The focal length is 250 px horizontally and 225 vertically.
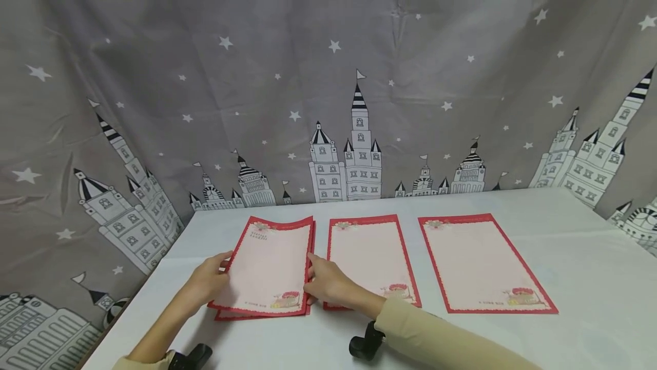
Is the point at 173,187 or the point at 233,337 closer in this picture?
the point at 233,337

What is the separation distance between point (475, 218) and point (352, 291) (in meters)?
0.38

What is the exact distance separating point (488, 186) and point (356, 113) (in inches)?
16.32

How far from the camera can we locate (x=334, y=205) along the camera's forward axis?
27.19 inches

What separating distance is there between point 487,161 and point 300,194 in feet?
1.64

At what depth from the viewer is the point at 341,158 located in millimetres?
632

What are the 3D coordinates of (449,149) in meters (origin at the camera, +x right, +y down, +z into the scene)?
(0.260, -0.094, 0.585)

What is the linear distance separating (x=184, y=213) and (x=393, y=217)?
570 mm

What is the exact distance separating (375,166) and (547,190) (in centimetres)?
45.0

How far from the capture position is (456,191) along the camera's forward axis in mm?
680

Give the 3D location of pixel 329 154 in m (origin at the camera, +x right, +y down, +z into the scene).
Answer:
(-0.026, -0.086, 0.626)

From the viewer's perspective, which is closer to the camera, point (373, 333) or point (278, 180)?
point (373, 333)

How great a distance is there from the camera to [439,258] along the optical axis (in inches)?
19.76

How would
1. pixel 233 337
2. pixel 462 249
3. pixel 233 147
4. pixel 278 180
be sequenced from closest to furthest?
pixel 233 337 → pixel 462 249 → pixel 233 147 → pixel 278 180

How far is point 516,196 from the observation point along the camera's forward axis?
0.64 metres

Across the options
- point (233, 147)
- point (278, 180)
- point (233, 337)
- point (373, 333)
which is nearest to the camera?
point (373, 333)

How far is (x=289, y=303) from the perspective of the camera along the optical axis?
1.472 ft

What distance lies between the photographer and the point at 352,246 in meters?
0.55

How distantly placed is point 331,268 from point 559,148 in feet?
2.06

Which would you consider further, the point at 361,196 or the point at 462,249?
the point at 361,196

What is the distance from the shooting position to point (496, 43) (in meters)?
0.45

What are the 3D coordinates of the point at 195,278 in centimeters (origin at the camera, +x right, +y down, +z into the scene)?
(-21.6, 15.7, 37.3)

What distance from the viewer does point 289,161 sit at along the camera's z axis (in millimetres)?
643
